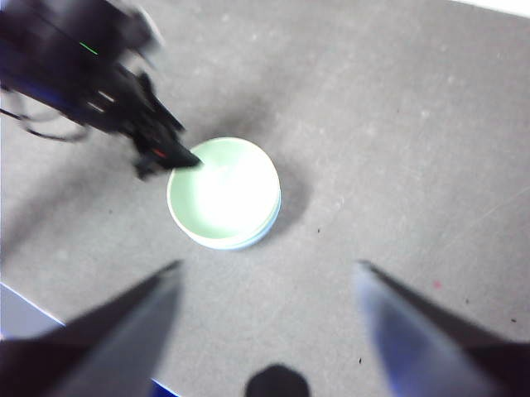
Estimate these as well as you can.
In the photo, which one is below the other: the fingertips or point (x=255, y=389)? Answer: Point (x=255, y=389)
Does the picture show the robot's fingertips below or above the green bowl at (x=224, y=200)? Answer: Below
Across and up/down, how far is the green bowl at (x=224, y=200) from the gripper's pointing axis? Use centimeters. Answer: Left 6.5 centimeters / down 11.9 centimeters
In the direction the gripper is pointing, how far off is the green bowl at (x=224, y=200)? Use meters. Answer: 0.364 meters
